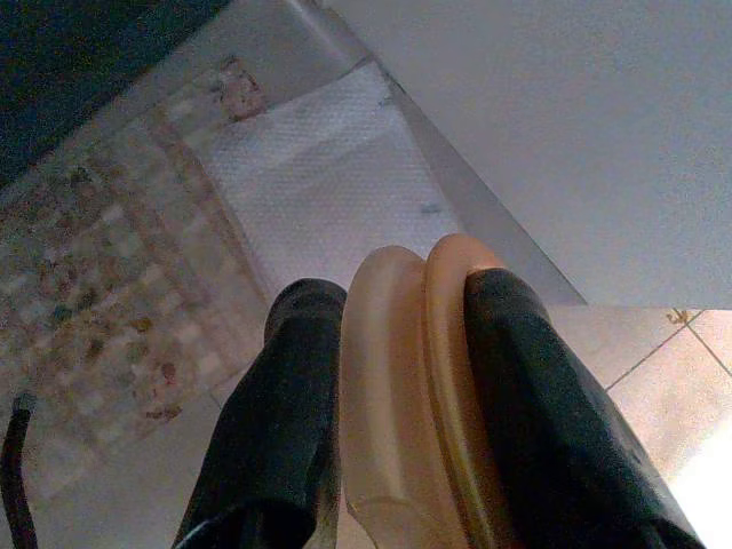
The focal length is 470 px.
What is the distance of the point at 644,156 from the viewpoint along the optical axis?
344mm

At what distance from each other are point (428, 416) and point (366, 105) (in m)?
0.656

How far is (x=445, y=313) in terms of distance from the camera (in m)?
0.077

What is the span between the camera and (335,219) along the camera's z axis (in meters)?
0.656

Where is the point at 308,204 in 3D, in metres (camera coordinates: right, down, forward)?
(-0.093, -0.099, 0.657)

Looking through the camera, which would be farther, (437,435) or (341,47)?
(341,47)

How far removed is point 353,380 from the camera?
67 millimetres

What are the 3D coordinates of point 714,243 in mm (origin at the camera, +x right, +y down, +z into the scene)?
(257, -23, 346)

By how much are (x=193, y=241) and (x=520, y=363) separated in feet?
2.173

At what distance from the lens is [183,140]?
66.7 cm

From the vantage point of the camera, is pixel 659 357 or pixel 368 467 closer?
pixel 368 467

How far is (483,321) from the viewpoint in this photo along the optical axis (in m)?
0.071

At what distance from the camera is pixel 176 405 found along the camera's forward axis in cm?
65.1

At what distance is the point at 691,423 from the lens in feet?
2.098

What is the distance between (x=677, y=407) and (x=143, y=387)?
0.754 meters

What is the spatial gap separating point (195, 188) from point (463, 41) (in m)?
0.422

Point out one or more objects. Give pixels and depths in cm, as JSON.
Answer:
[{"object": "white mat", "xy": [321, 184], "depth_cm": 65.8}, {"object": "patterned mat", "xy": [104, 263], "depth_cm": 66.2}]

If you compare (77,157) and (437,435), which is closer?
(437,435)
